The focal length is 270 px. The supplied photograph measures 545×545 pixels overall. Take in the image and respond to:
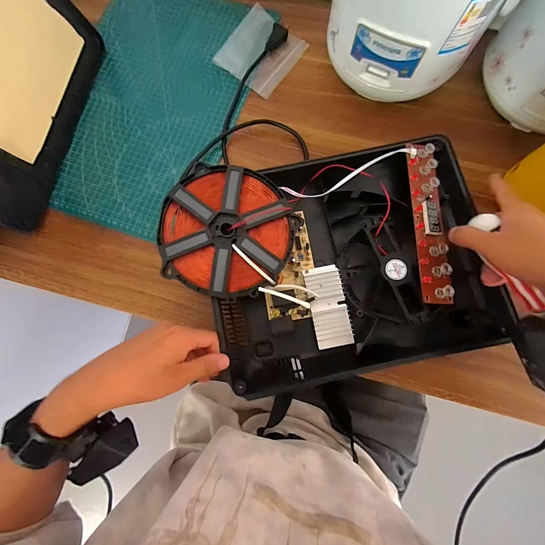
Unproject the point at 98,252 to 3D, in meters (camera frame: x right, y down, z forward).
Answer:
(-0.254, -0.029, 0.400)

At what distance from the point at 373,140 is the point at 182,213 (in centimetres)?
29.9

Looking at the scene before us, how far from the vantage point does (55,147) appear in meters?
0.410

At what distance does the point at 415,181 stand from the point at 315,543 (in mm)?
396

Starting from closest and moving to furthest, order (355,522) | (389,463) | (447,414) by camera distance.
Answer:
1. (355,522)
2. (389,463)
3. (447,414)

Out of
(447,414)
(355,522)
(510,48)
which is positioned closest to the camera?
(355,522)

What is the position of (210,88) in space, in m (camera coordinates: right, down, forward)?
(-0.100, -0.298, 0.446)

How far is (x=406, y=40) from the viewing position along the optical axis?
0.330 meters

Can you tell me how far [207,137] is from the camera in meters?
0.428

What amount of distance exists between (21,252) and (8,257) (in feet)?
0.064

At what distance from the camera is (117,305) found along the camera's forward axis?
0.382 metres

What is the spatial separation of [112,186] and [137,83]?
18.2 centimetres

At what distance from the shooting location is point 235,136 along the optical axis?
16.57 inches

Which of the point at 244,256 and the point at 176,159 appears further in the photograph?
the point at 176,159

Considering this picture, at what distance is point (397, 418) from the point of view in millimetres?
477

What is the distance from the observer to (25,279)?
0.391 metres

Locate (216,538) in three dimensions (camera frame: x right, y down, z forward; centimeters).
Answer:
(-4.3, 20.5, 21.1)

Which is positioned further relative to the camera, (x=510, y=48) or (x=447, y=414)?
(x=447, y=414)

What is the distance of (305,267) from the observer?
36.3 cm

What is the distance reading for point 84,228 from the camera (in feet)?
1.334

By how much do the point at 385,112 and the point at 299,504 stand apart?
530 millimetres

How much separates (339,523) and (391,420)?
0.259m
